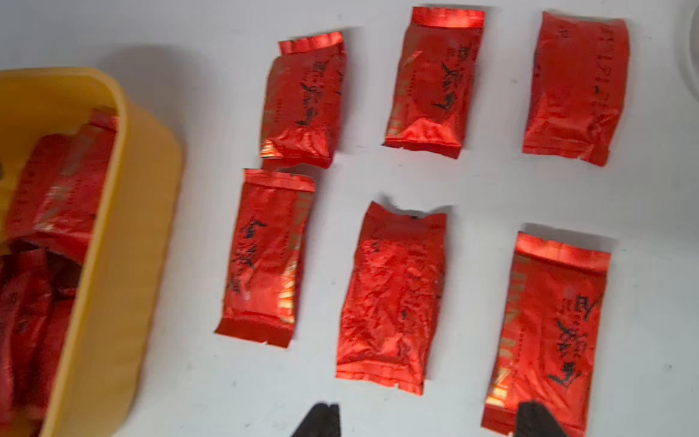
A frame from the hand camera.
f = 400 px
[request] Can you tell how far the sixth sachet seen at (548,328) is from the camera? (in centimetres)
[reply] 21.7 centimetres
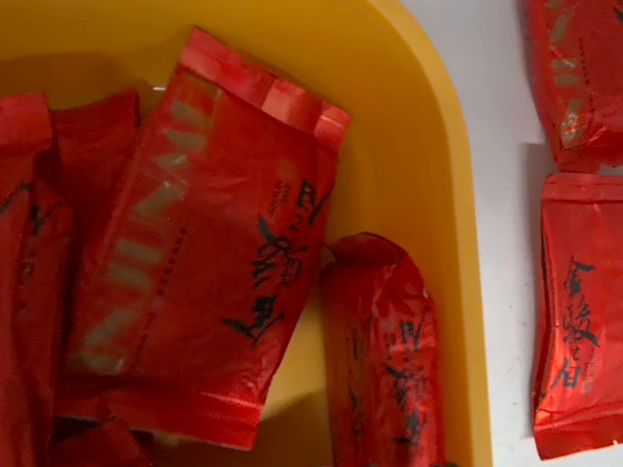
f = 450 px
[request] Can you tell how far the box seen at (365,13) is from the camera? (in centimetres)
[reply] 10.6 centimetres
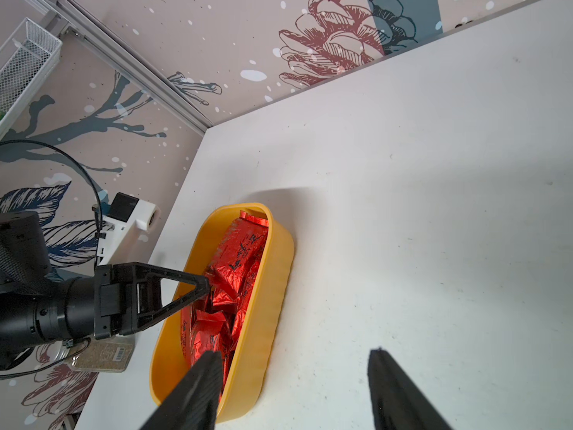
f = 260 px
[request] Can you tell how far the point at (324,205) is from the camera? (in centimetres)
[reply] 35.9 centimetres
